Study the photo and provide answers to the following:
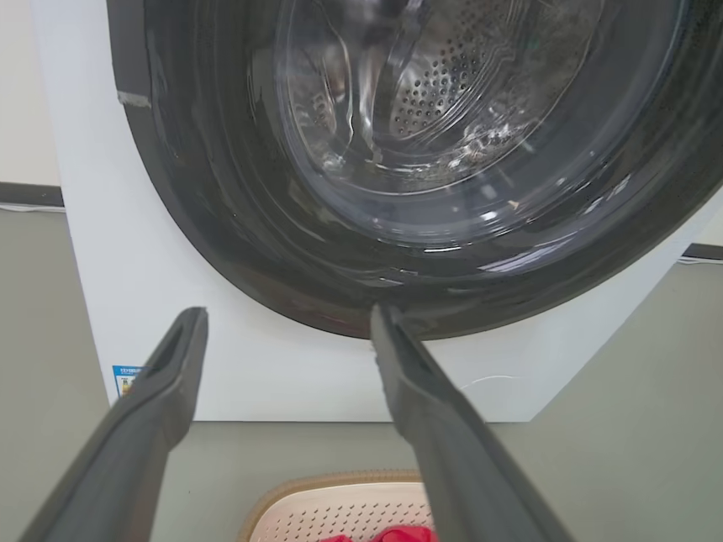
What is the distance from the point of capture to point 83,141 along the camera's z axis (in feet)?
0.88

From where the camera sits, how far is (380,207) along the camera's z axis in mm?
391

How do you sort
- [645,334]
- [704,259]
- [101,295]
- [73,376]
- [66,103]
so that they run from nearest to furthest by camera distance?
[66,103], [101,295], [73,376], [645,334], [704,259]

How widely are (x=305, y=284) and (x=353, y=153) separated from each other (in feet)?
0.40

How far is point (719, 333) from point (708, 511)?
574 millimetres

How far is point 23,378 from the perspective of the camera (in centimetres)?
49.5

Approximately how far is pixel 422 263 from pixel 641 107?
223 mm

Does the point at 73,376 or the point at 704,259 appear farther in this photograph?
the point at 704,259

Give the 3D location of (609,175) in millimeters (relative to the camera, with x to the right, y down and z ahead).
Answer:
(226, -88, 418)

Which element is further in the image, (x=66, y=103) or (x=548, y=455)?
(x=548, y=455)

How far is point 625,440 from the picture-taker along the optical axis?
0.72 meters

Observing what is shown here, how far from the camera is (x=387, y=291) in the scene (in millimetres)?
405

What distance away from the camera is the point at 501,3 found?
0.34 meters

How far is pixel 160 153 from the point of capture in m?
0.27

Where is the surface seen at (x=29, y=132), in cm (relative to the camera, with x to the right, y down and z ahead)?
(-68.0, -29.0, 75.0)

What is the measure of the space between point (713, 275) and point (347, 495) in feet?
4.59

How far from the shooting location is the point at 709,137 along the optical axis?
386 mm

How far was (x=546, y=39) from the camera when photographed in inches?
14.33

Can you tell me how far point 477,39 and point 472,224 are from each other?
0.518ft

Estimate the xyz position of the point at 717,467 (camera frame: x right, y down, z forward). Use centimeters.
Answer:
(58.0, 32.3, 72.6)

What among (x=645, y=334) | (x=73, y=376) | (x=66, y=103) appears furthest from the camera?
(x=645, y=334)

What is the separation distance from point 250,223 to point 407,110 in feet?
0.54

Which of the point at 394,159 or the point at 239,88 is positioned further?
the point at 394,159
